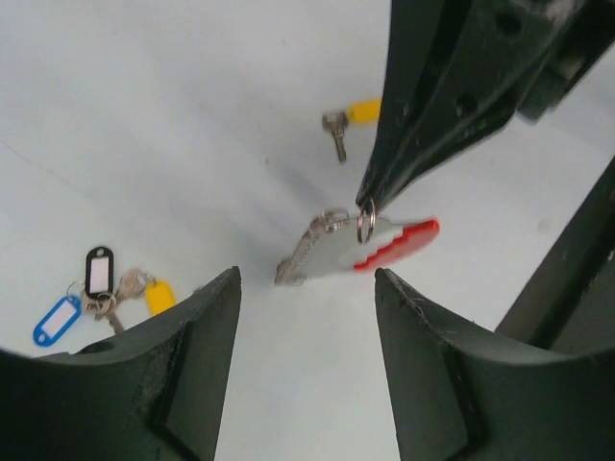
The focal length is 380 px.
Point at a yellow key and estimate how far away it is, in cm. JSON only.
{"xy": [363, 112], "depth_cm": 35.6}
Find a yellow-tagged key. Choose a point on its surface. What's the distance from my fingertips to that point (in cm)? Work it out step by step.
Where the fingertips would meet: pixel (306, 278), depth ≈ 14.9 cm
Yellow-tagged key: pixel (159, 293), depth ≈ 31.3 cm
Forward = object depth − fingertip depth = 31.3 − 14.9 = 16.4 cm
Right of the fingertips ≈ -12.5 cm
Down from the fingertips ≈ 3.3 cm
Straight-line distance = √(forward² + right² + down²) = √(16.4² + (-12.5)² + 3.3²) = 20.9 cm
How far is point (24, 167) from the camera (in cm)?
34.8
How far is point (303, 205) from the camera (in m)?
0.339
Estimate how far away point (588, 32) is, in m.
0.125
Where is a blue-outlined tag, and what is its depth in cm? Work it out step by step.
Location: (64, 312)
Opposite edges: (36, 343), (78, 298)
Size in the image = √((78 − 36)² + (343 − 298)²) = 62 px
Real size ≈ 4.8 cm
Depth = focal length × real size / size in the image = 380 × 4.8 / 62 = 29.4 cm
